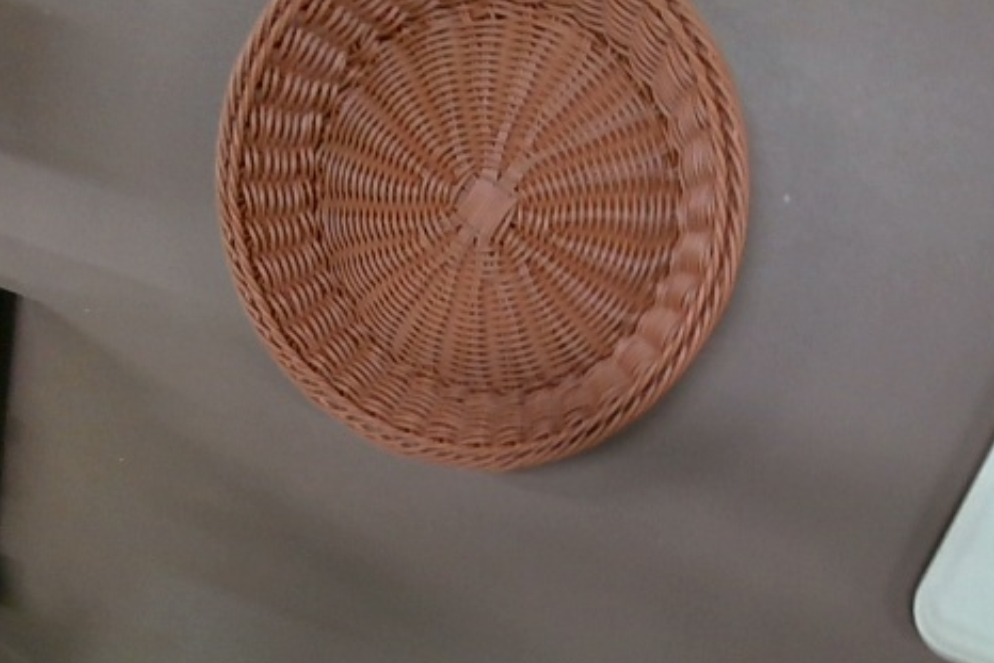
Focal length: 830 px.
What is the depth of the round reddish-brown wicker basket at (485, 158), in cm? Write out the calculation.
True size ≈ 28.9 cm
Opposite edges: (220, 197), (747, 197)
Size in the image = 747 − 220 = 527 px
Depth = focal length × true size ÷ size in the image = 830 × 28.9 ÷ 527 = 45.5 cm
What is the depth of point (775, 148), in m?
0.453
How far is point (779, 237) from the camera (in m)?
0.463
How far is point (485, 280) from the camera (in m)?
0.491
